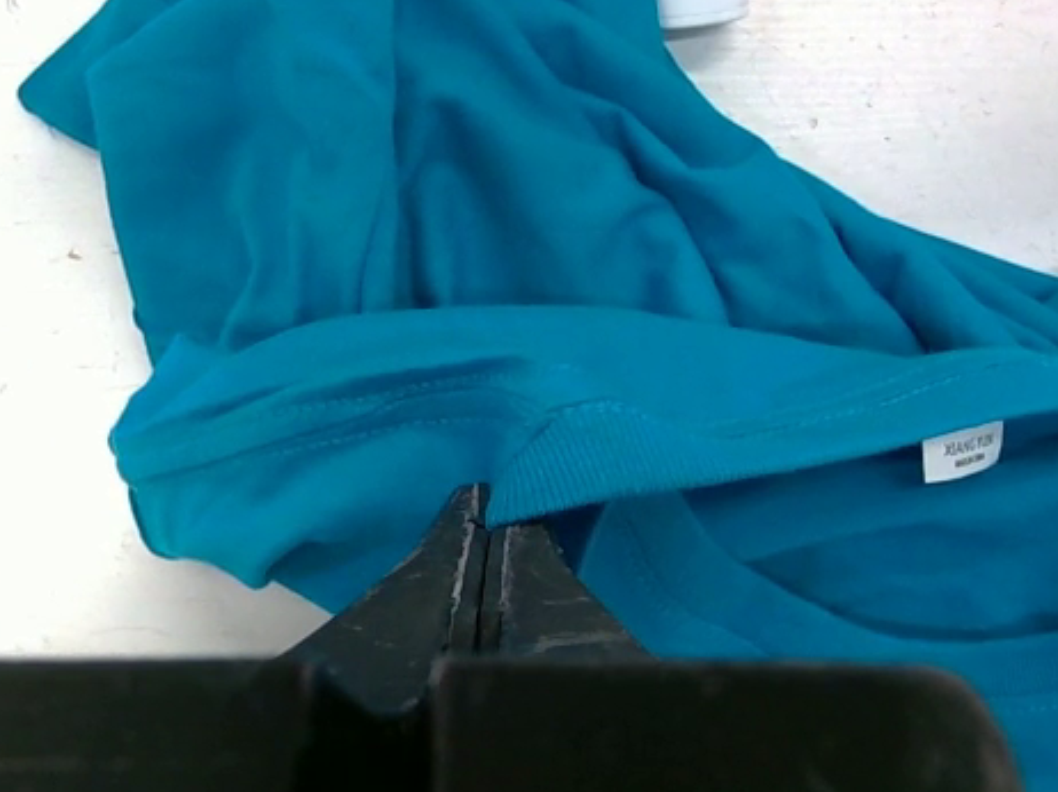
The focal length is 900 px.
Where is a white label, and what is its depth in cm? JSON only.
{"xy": [953, 456], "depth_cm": 19.4}
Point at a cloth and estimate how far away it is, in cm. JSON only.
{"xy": [445, 239], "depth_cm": 21.4}
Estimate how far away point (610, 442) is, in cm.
14.6
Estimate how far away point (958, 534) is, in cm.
20.4
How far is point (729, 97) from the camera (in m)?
0.262
